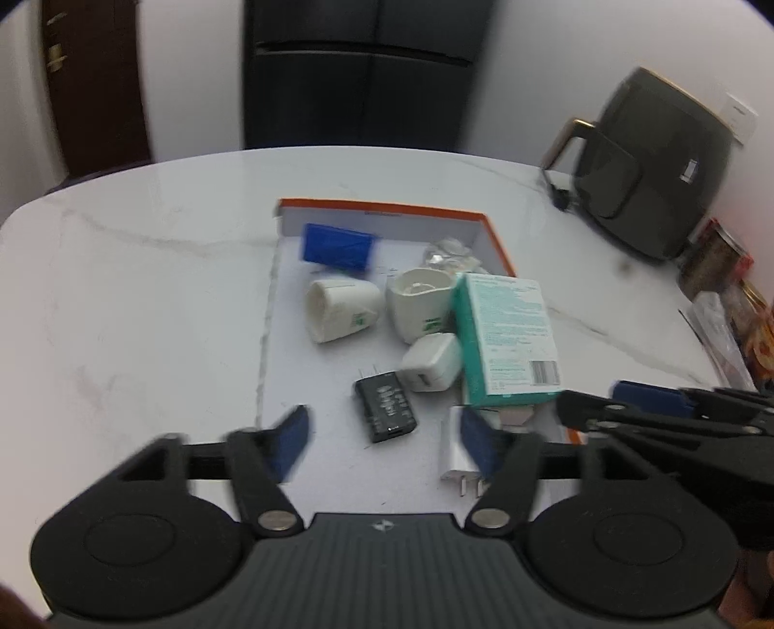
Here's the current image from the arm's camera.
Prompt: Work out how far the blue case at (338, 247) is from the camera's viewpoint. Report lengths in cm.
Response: Its depth is about 29 cm.

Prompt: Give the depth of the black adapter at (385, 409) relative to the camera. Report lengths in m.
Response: Its depth is about 0.25 m.

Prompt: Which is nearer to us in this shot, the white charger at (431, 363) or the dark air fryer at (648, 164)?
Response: That's the white charger.

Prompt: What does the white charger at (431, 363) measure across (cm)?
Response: That'd be about 5 cm.

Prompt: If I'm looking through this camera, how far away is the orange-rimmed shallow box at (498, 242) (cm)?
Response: 36 cm, roughly.

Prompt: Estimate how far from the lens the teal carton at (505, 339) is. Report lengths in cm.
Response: Roughly 25 cm.

